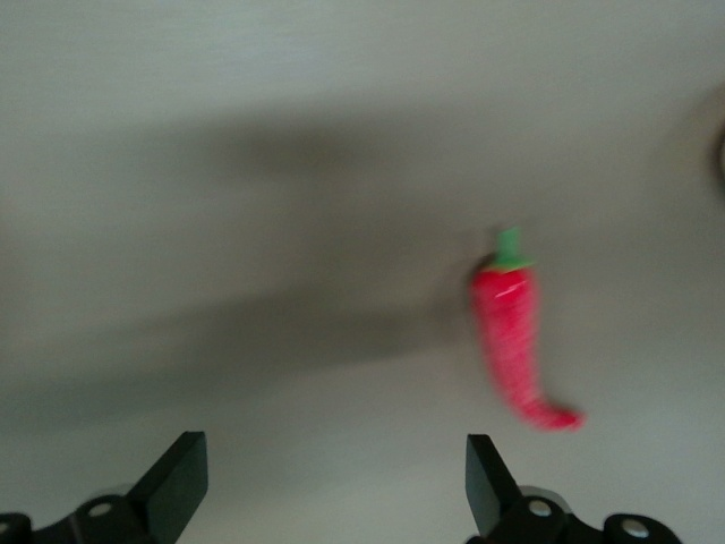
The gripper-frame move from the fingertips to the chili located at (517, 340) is 0.095 meters to the right, 0.019 meters up and 0.085 meters forward.
